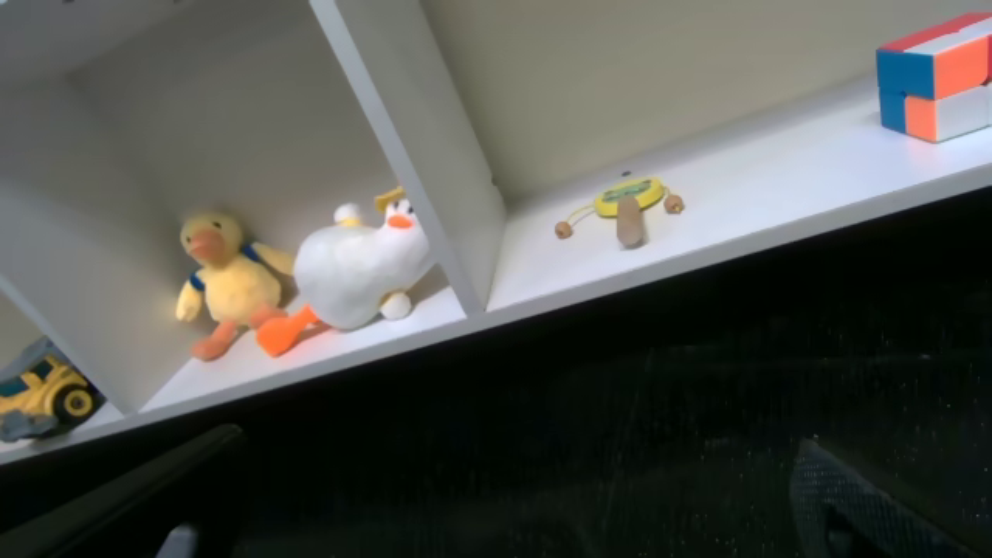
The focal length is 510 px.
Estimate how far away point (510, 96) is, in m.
0.444
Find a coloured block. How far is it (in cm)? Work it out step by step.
Position in the image: (941, 118)
Edges: (945, 97), (950, 137)
Span in pixels = √((950 − 945)² + (137 − 97)²) = 40 px
Real span ≈ 2.3 cm
Depth = focal length × real span / span in pixels = 510 × 2.3 / 40 = 29.3 cm
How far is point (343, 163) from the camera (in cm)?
44.5
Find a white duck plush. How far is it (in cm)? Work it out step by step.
Position in the image: (363, 264)
Edges: (323, 228), (354, 327)
Span in pixels = √((354 − 323)² + (327 − 228)²) = 104 px
Real span ≈ 7.6 cm
Depth = focal length × real span / span in pixels = 510 × 7.6 / 104 = 37.3 cm
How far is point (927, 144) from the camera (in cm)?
28.4
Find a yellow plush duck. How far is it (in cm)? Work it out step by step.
Position in the image: (233, 281)
Edges: (232, 341), (238, 223)
Span in pixels = √((238 − 232)² + (341 − 223)²) = 118 px
Real span ≈ 10.9 cm
Depth = focal length × real span / span in pixels = 510 × 10.9 / 118 = 47.1 cm
